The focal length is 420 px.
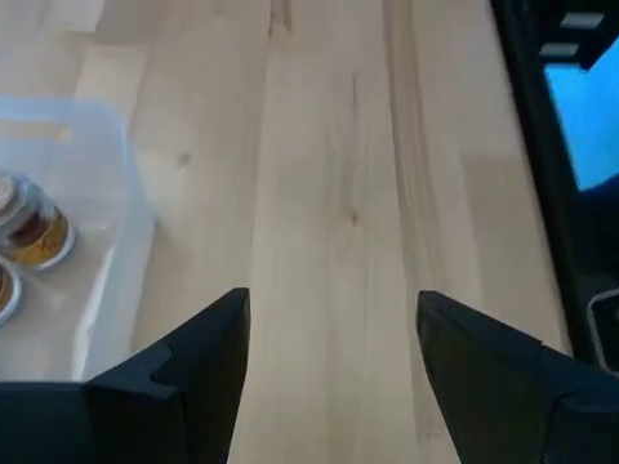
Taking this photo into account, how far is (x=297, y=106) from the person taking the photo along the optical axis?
30.4cm

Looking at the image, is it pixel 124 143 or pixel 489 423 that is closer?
pixel 489 423

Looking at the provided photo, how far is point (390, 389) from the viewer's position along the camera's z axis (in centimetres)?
22.9

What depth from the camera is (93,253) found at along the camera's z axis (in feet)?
0.813

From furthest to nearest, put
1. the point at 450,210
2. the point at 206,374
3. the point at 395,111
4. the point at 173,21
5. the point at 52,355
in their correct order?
the point at 173,21 → the point at 395,111 → the point at 450,210 → the point at 52,355 → the point at 206,374

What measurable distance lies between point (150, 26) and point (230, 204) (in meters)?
0.178

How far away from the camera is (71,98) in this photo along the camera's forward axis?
295 millimetres

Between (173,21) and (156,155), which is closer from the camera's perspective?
(156,155)

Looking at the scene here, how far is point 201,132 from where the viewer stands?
0.290 metres

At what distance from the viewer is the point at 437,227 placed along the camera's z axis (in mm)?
272

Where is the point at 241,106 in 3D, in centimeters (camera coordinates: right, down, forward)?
(-5.0, -9.1, 30.1)

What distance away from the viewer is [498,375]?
0.072 m

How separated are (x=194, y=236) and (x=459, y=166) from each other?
184 millimetres

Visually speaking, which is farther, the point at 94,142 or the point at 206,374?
the point at 94,142

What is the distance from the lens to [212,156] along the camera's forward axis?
0.926 ft

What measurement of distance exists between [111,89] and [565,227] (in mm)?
325

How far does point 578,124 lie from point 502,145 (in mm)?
78

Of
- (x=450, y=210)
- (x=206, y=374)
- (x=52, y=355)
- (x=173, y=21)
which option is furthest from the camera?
(x=173, y=21)

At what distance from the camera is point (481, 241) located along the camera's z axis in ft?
0.886

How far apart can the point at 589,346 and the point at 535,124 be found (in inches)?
6.09

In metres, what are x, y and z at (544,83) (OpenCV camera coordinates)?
(0.176, -0.112, 0.322)

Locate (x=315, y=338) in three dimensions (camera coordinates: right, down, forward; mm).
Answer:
(3, 60, 237)

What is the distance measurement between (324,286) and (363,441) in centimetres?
8.5
